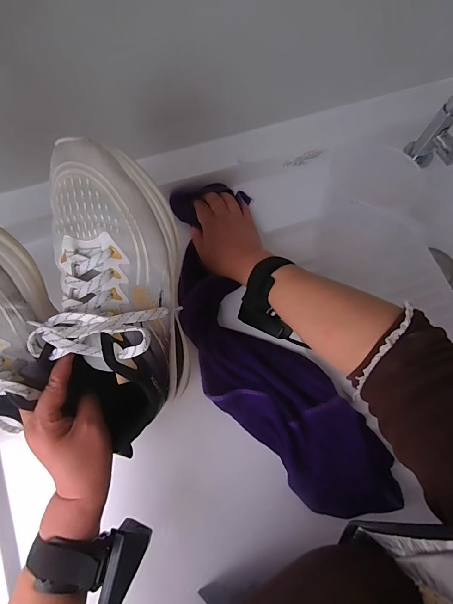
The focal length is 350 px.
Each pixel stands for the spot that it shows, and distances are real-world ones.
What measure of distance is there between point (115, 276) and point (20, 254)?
8.9 cm

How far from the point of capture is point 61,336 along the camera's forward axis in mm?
281

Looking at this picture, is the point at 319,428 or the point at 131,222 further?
the point at 319,428

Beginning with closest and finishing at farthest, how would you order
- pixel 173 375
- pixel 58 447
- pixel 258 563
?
pixel 58 447 → pixel 173 375 → pixel 258 563

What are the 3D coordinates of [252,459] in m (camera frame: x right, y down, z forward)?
(0.034, 0.213, 0.470)

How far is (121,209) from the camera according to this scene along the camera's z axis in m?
0.29

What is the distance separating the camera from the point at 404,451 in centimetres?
26.8

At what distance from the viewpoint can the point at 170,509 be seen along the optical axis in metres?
0.44

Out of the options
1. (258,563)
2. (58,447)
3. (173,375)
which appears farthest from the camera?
(258,563)

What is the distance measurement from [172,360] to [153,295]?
7.4 cm

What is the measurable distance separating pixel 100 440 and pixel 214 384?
175mm

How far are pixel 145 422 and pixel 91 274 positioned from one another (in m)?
0.14

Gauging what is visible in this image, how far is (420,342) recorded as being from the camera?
0.924ft

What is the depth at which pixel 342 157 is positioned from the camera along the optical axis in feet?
1.88

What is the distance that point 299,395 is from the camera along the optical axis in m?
0.44

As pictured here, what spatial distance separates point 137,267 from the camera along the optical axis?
0.31m

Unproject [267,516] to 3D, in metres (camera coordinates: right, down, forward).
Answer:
(0.052, 0.273, 0.442)

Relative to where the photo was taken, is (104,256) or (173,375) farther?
(173,375)

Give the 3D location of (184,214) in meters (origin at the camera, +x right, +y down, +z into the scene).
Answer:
(-0.062, -0.129, 0.522)

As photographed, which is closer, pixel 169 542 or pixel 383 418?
pixel 383 418

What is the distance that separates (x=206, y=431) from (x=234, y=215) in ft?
1.00

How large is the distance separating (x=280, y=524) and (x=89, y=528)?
252 mm

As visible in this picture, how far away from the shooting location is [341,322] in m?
0.33
